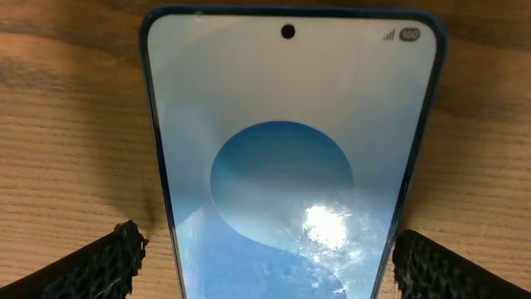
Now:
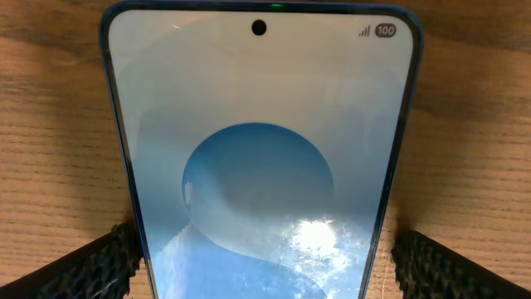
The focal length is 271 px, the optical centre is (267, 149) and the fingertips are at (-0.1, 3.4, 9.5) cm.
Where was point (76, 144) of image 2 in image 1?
[113, 138]
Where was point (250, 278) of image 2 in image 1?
[269, 267]
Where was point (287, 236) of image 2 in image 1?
[307, 228]
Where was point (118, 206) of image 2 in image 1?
[147, 195]
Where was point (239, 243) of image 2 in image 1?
[260, 233]
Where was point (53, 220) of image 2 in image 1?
[90, 207]
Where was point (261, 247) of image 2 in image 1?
[281, 237]
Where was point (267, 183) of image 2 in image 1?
[289, 177]
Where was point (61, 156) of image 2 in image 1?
[99, 149]
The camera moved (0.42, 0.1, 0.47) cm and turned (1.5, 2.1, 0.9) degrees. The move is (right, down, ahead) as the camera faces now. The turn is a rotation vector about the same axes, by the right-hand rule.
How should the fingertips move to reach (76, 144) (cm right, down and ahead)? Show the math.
Same point in image 1: (113, 138)
Lens distortion: small
Corrected for the turn = (113, 138) rotated by (-1.5, -2.1, -0.9) degrees = (100, 147)
Shift in x = 100 - 76 = 24 px
Pixels from centre = 100 - 267 = -167 px
Depth = (focal length · move right - pixels from centre · move ahead) / shift = (271 · 0.42 - (-167) · 0.47) / 24 = (113.82 - (-78.49)) / 24 = 192.31 / 24 = 8.0 cm
Right of the camera = (x - centre x) · depth / focal length = (76 - 267) · 8.0 / 271 = -5.6 cm
Down from the camera = (y - centre y) · depth / focal length = (144 - 149) · 8.0 / 271 = -0.1 cm
Offset = (right, down, depth) - fingertips = (-5.6, -0.1, 8.0) - (-0.1, 3.4, 9.5) = (-5.5, -3.5, -1.5) cm
Between the fingers? no
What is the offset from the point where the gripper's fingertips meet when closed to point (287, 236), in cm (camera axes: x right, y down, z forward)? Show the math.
Same point in image 1: (307, 228)
Lens distortion: small, but there's too little parallax to triangulate reliably
Depth by eye ≈ 8.3 cm
Right of the camera = (x - centre x) · depth / focal length = (287 - 267) · 8.3 / 271 = 0.6 cm
Down from the camera = (y - centre y) · depth / focal length = (236 - 149) · 8.3 / 271 = 2.7 cm
Offset = (right, down, depth) - fingertips = (0.6, 2.7, 8.3) - (-0.1, 3.4, 9.5) = (0.7, -0.7, -1.2) cm
Between the fingers? maybe
